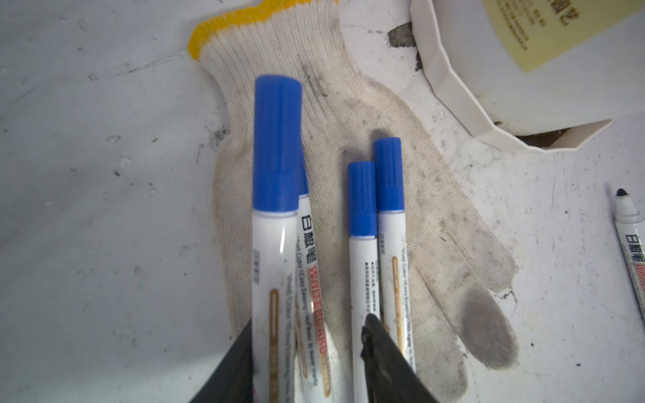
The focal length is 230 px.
1. teleop check: sideways distance from claw to the dirty knit glove at (436, 216) in meters?
0.071 m right
2. What's the distance from my viewpoint to the dirty knit glove at (436, 216) in meters?
~0.132 m
